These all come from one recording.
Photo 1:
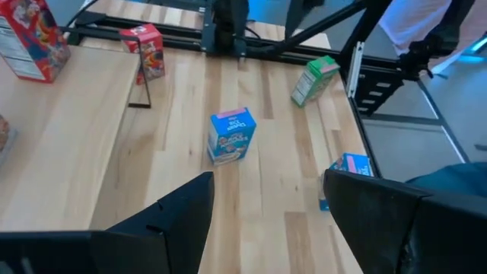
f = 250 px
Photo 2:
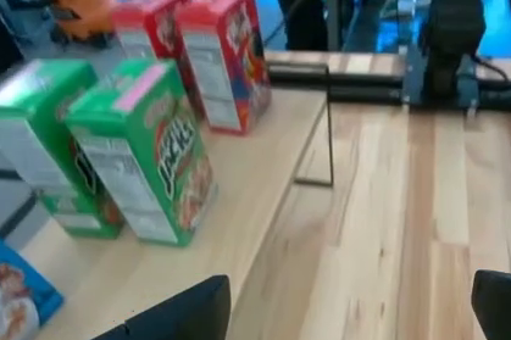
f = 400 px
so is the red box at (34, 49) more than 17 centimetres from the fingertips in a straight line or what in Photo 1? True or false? true
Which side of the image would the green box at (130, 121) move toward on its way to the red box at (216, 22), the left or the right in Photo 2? right
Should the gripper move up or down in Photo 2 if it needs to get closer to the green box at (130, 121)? up
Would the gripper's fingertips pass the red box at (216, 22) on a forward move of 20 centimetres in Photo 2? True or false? false
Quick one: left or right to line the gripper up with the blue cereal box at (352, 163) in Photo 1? right
